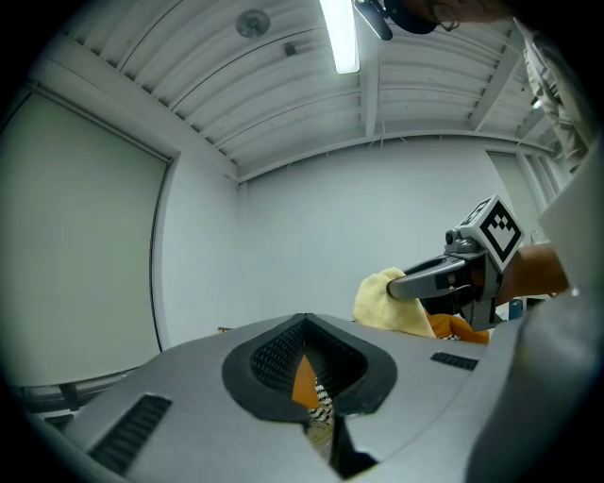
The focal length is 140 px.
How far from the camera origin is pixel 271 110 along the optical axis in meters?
1.268

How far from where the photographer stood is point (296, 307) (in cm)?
163.7

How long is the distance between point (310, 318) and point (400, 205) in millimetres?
1862

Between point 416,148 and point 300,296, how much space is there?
259.2cm

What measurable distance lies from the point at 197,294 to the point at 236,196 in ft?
5.070

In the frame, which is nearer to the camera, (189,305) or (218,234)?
(189,305)

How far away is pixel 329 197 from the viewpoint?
5.711 feet

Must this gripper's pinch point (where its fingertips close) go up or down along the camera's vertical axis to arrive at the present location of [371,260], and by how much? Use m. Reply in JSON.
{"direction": "down", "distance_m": 0.170}

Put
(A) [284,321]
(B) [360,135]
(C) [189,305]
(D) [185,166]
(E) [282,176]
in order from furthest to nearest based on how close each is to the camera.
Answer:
(E) [282,176], (B) [360,135], (D) [185,166], (C) [189,305], (A) [284,321]

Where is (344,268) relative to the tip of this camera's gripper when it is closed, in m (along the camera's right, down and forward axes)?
(0.482, 0.260, 1.446)

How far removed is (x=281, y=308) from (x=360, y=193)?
1743 millimetres

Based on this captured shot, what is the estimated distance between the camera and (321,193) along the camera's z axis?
1783 millimetres

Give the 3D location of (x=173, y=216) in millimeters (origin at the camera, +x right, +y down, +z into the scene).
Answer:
(-1227, -233, 1076)

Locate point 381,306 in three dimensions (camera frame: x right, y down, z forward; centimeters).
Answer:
(11.0, 9.0, 17.0)

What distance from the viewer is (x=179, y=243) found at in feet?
3.622

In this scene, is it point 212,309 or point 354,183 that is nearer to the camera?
point 212,309

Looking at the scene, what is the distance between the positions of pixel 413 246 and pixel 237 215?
237.6 centimetres

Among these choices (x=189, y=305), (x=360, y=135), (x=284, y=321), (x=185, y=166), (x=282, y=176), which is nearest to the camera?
(x=284, y=321)

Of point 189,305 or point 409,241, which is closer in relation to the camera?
point 189,305

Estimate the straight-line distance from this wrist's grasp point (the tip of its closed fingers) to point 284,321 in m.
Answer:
0.026

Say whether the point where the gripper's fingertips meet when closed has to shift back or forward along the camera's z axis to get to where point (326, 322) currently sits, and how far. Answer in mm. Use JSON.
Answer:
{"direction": "back", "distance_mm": 20}

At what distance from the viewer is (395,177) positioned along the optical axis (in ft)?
4.994

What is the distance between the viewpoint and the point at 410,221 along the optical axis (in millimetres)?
1406

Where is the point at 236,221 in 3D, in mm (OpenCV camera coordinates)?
(-962, -290, 1978)

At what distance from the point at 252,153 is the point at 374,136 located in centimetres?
171.0

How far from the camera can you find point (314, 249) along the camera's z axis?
1.695 meters

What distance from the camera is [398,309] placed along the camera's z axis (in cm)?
16.1
